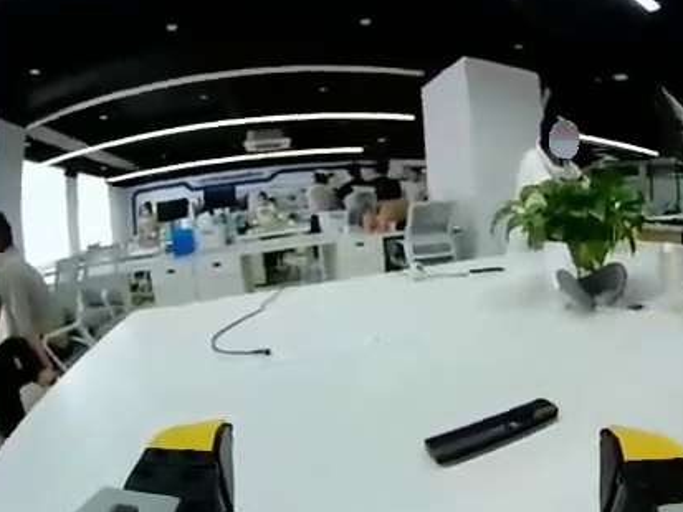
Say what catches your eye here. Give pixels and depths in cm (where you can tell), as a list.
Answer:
- white pillar (477, 161): 294.7 cm
- potted green plant (591, 227): 61.4 cm
- dark cable (265, 350)
- white table (338, 375): 50.8 cm
- black remote control (491, 431): 29.2 cm

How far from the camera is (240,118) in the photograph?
476.9cm

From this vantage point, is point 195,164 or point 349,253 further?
point 195,164

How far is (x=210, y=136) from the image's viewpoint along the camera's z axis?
5.122 meters

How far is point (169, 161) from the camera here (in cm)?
519.4

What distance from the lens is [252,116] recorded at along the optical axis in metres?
4.780

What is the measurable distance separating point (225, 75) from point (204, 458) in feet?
13.191

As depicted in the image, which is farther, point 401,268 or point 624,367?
point 401,268

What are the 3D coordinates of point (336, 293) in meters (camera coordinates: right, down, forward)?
(-0.016, 0.109, 1.024)

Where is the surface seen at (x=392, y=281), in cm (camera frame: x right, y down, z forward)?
(16.3, 8.2, 110.3)

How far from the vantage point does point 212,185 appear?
17.281ft

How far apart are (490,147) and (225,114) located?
3.677m

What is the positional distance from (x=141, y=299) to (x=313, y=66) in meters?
2.795

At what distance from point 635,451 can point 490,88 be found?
3.543 metres

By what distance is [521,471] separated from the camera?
0.795 ft

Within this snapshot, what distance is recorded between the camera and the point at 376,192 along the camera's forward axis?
3642 mm

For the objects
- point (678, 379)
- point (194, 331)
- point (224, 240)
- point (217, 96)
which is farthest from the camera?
point (217, 96)

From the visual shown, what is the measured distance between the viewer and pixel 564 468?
22.5cm
